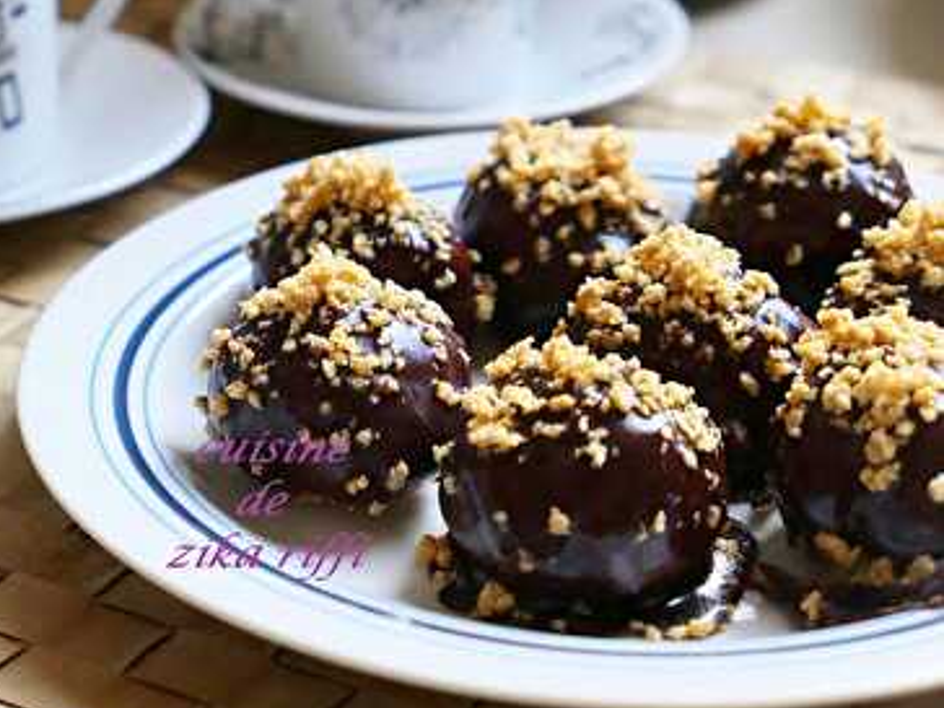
* **sensor-to-white saucer at pixel [569, 53] distance:** 68.0cm
* **lens-to-point at [341, 618] distance:** 44.4cm
* **closer: the point at [356, 325] or the point at [452, 37]:** The point at [356, 325]
* **the round chocolate ball at pixel [582, 483] observed depth:** 44.7cm
* **the point at [136, 470] camera range:** 48.3cm
* **the white saucer at pixel [569, 53] → the point at [341, 618] length:** 26.3cm
* **the point at [452, 37] to the round chocolate ball at pixel [582, 483] straight line:** 21.3cm
